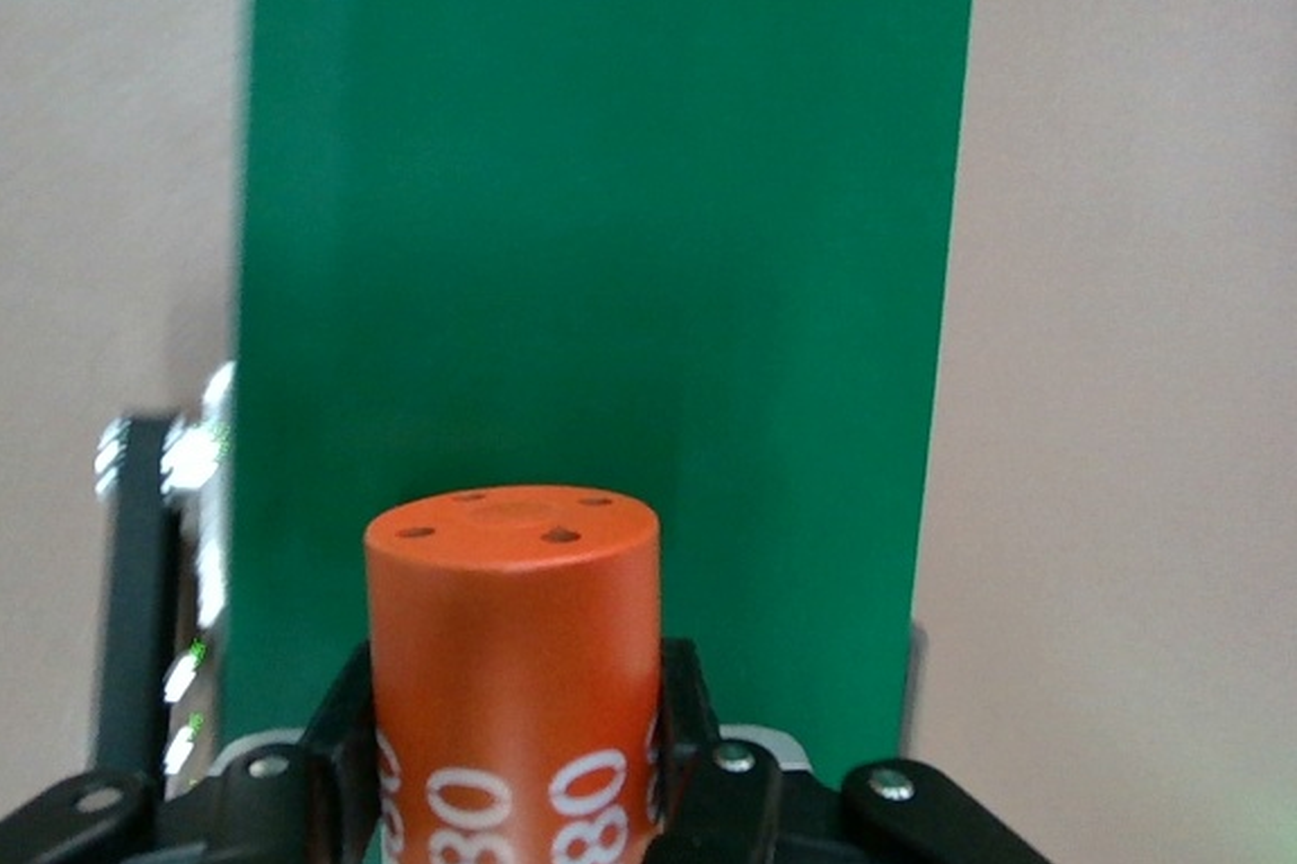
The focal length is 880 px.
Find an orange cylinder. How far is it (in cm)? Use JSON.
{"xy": [513, 594], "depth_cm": 11.8}
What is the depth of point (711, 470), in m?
0.184
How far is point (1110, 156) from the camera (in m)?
0.293
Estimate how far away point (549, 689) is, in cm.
12.0
